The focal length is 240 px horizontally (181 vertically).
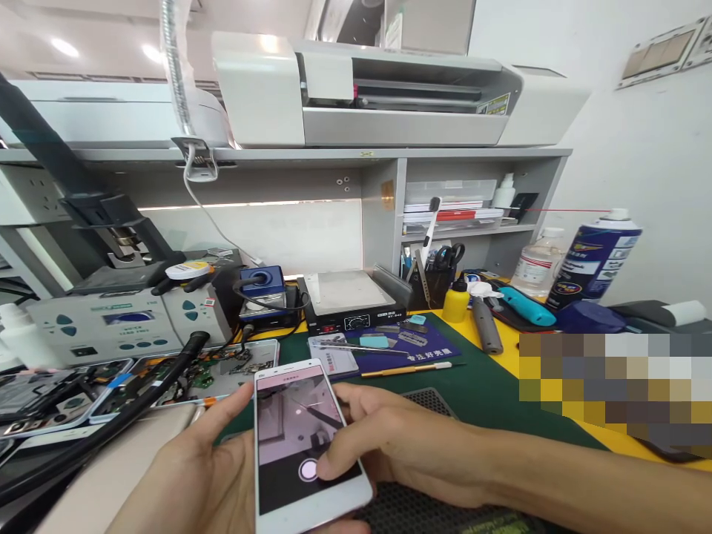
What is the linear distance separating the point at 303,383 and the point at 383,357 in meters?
0.128

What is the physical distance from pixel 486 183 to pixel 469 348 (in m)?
0.366

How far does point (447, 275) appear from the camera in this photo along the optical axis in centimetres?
42.6

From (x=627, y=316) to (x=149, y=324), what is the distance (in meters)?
0.641

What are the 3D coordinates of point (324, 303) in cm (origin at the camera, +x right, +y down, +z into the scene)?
(-5.2, 7.8, 37.8)

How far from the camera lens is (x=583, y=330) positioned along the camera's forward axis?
0.358 m

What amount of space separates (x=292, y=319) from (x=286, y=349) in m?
0.058

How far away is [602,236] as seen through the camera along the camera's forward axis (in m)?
0.353

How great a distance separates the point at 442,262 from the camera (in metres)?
0.386

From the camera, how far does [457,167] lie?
49.7 centimetres

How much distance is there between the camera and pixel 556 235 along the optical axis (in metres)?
0.449

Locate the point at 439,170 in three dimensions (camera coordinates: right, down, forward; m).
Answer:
(0.170, -0.261, 0.493)

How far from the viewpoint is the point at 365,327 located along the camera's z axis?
373mm

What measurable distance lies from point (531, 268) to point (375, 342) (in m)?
0.359

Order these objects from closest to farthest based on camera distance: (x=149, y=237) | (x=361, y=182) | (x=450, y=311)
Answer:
(x=149, y=237) < (x=450, y=311) < (x=361, y=182)

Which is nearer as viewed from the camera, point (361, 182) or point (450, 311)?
point (450, 311)

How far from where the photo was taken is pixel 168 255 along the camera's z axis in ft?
1.119

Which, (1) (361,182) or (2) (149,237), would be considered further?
(1) (361,182)

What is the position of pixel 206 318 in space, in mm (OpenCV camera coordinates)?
(-199, 91, 306)

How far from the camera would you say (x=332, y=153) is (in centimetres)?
32.8

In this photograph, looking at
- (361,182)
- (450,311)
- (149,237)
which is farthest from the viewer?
(361,182)

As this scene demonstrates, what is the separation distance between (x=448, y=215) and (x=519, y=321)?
0.258m
